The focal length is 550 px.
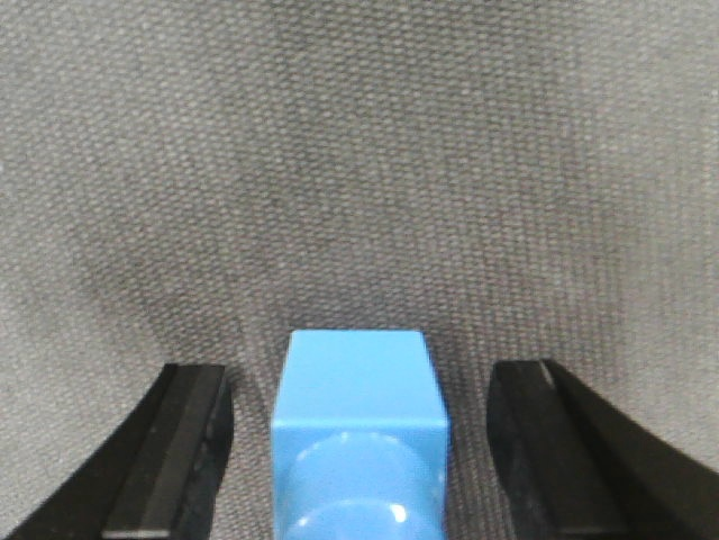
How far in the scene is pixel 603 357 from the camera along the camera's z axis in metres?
0.129

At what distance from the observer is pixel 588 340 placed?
12.8 cm

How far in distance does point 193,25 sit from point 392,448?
0.280 feet

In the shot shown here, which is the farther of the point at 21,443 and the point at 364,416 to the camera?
the point at 21,443

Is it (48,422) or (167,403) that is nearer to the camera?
(167,403)

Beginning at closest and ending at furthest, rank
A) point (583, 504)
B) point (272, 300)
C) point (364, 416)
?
point (583, 504) < point (364, 416) < point (272, 300)

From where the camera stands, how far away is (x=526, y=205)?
119 millimetres

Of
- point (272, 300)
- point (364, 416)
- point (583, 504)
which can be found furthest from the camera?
point (272, 300)

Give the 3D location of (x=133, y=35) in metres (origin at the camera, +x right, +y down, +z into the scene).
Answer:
(-0.043, -0.042, 0.107)

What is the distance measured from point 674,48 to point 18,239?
5.46 inches

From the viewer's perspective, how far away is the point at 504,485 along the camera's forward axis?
0.097 m

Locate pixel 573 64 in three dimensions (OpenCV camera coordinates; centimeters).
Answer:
(4.3, -3.7, 11.0)

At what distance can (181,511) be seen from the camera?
7.8cm

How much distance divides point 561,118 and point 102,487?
0.340 feet

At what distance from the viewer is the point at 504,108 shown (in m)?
0.113

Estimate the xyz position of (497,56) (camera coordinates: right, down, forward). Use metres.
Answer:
(0.028, -0.039, 0.110)

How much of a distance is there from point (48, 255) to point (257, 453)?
6.6 cm

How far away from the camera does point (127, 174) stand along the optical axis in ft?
0.379

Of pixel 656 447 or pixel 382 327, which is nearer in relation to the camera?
pixel 656 447

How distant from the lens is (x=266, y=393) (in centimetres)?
13.2

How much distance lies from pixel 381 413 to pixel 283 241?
4.4cm

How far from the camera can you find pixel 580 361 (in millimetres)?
130

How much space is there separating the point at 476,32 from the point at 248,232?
62 millimetres
